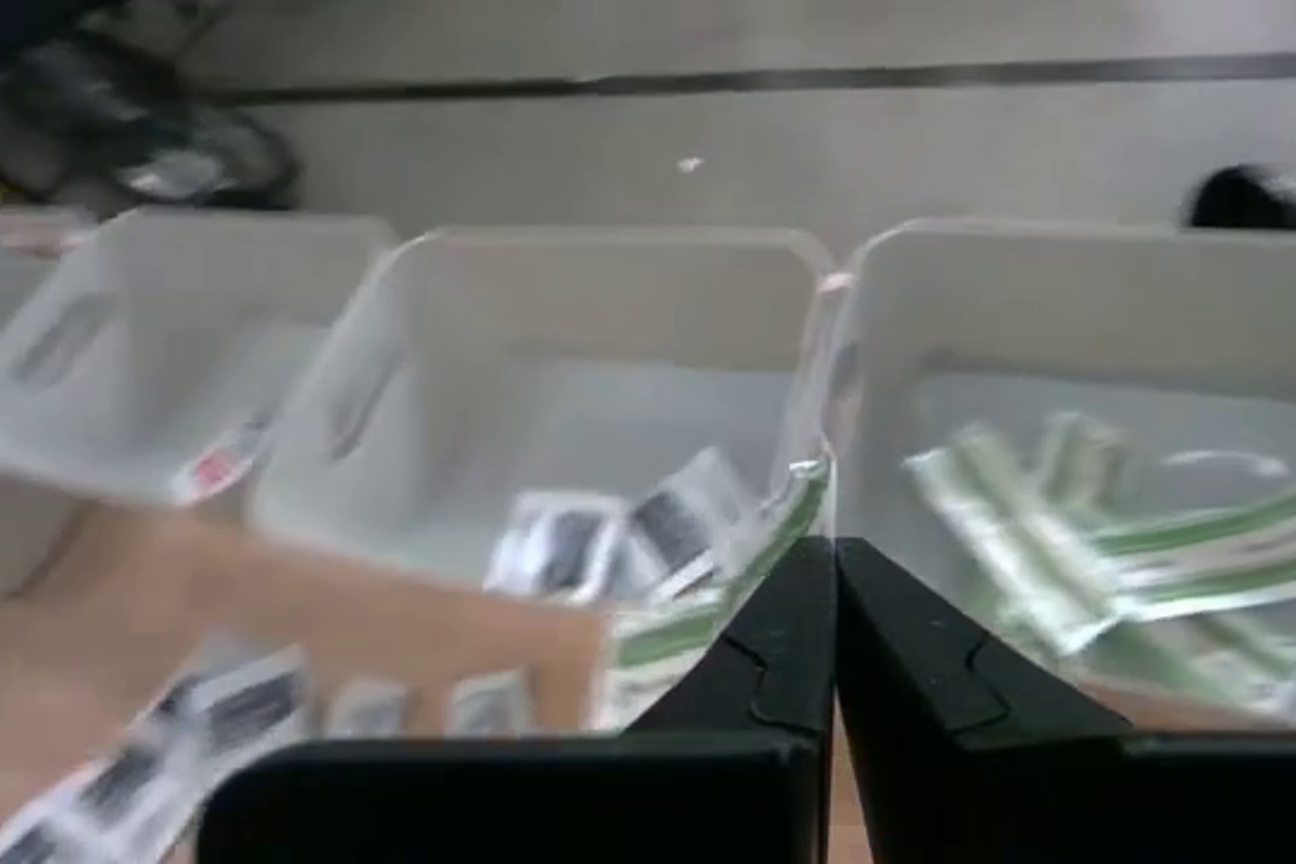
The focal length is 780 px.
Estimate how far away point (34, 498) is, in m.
0.381
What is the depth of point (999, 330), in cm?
29.4
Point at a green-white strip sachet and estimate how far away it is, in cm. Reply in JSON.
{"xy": [1069, 610], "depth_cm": 24.6}
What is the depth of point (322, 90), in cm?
229.4
